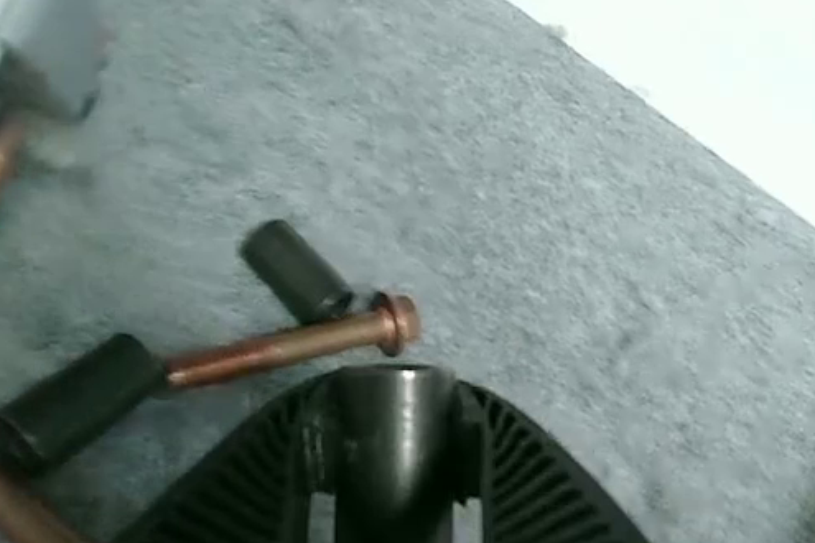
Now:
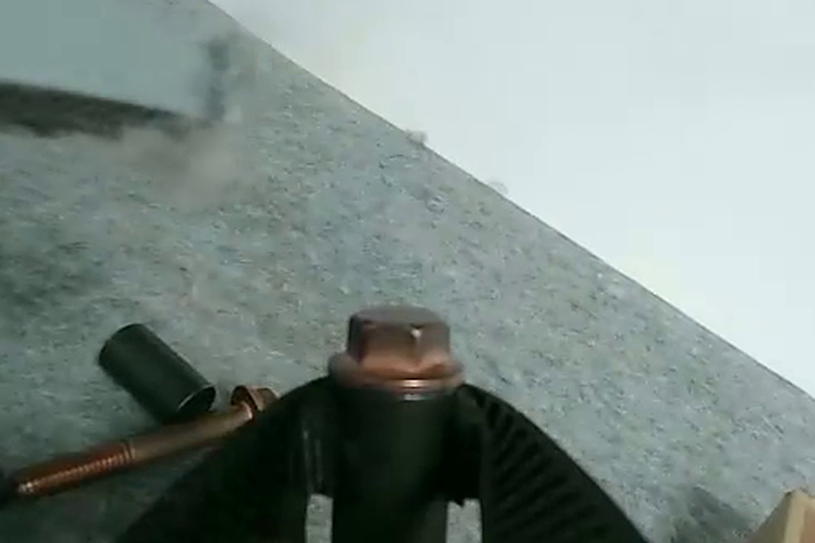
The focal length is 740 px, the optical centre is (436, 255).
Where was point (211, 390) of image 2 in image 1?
[349, 294]
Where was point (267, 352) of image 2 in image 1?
[404, 258]
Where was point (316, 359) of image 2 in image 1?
[451, 270]
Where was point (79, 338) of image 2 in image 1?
[225, 229]
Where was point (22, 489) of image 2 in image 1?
[171, 378]
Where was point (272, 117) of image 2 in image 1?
[408, 4]
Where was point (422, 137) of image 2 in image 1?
[561, 32]
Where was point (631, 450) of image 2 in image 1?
[777, 392]
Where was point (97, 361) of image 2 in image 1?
[242, 254]
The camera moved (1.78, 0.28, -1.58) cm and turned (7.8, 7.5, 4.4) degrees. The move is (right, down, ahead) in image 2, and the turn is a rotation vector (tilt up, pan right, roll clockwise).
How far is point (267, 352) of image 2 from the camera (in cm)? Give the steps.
Match in image 1: (404, 258)
Lens distortion: small
Without the rotation = (404, 258) rotated by (-7.8, -7.5, -4.4) degrees = (309, 367)
Parallax in x = 309 - 267 = 42 px
Pixels from centre = 309 - 436 = -127 px
Depth = (focal length * move right - pixels from centre * move ahead) / parallax = (740 * 1.78 - (-127) * (-1.58)) / 42 = (1317.2 - 200.66) / 42 = 1116.54 / 42 = 26.6 cm
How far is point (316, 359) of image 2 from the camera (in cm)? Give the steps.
Match in image 1: (451, 270)
Lens distortion: small
Without the rotation = (451, 270) rotated by (-7.8, -7.5, -4.4) degrees = (358, 375)
Parallax in x = 358 - 316 = 42 px
Pixels from centre = 358 - 436 = -78 px
Depth = (focal length * move right - pixels from centre * move ahead) / parallax = (740 * 1.78 - (-78) * (-1.58)) / 42 = (1317.2 - 123.24) / 42 = 1193.96 / 42 = 28.4 cm
